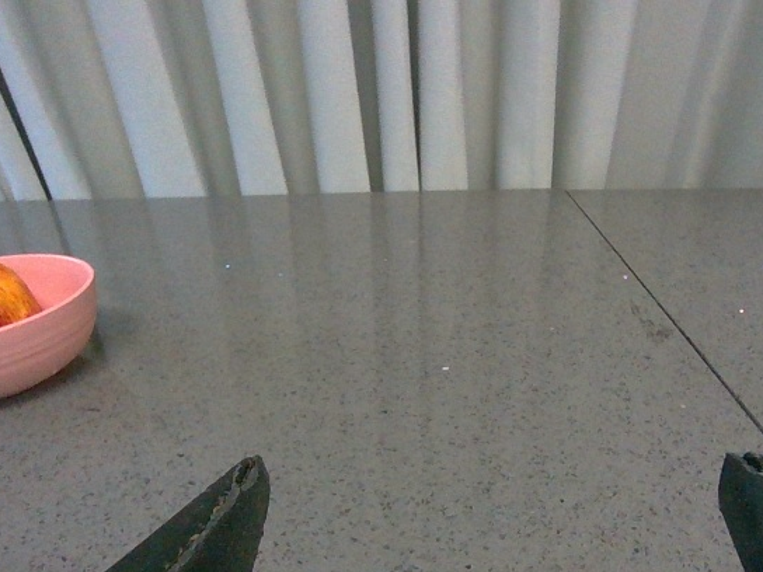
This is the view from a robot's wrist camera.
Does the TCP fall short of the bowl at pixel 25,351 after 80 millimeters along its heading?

Yep.

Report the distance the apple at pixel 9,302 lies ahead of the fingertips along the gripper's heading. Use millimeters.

Approx. 225 millimeters.

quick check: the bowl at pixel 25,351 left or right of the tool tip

Left.

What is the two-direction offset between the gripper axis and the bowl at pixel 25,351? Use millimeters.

Left 228 millimeters; down 84 millimeters.

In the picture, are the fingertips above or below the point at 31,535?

Above.

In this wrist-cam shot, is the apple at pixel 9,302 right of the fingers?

Nope.

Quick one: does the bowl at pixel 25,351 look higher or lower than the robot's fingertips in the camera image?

Higher.

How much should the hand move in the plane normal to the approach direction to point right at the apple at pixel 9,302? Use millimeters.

Left 265 millimeters; down 76 millimeters.

